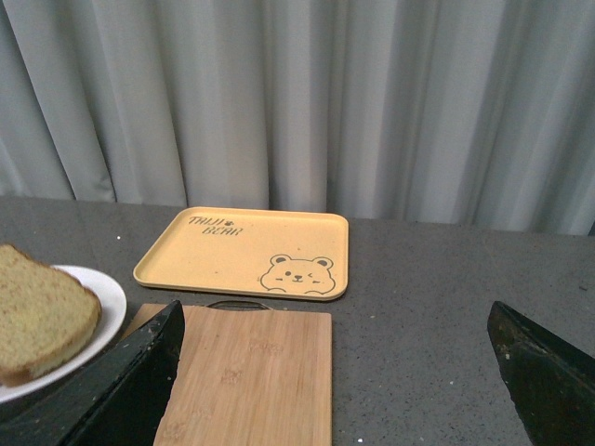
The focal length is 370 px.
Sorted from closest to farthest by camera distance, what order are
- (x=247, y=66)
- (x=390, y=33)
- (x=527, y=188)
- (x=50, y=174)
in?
(x=390, y=33) → (x=247, y=66) → (x=527, y=188) → (x=50, y=174)

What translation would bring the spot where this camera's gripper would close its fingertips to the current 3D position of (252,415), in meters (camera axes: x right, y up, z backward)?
(-0.050, -0.153, -0.243)

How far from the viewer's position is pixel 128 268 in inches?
22.50

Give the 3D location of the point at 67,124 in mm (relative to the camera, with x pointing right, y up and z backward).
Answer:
(-415, 187, -661)

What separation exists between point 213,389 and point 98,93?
1.842 ft

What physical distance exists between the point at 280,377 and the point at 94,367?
0.328 m

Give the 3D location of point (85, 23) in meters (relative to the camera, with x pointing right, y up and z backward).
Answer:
(-0.340, 0.327, -0.587)

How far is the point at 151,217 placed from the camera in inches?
27.91

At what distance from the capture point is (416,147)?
677 millimetres

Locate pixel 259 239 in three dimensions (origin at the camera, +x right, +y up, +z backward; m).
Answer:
(-0.066, -0.020, -0.641)

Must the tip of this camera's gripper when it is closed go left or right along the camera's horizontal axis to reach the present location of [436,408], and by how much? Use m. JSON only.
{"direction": "right", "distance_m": 0.131}

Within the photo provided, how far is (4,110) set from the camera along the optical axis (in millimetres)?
670

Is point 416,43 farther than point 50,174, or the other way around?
point 50,174

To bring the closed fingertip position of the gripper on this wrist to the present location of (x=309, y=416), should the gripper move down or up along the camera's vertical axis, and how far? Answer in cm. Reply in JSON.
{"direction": "down", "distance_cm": 15.2}

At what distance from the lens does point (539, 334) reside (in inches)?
3.26

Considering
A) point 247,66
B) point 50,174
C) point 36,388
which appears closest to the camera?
point 36,388

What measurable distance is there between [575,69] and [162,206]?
2.415ft

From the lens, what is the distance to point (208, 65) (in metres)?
0.587

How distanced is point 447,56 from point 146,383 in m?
0.641

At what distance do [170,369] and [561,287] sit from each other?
1.986 ft

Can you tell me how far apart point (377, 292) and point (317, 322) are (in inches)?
4.61

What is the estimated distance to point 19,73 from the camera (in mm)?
631

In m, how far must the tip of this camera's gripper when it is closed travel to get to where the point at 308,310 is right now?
0.396

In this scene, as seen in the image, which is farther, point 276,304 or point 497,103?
point 497,103

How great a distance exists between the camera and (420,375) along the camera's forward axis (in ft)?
1.312

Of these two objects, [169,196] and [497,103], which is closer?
[497,103]

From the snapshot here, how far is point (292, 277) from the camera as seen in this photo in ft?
1.789
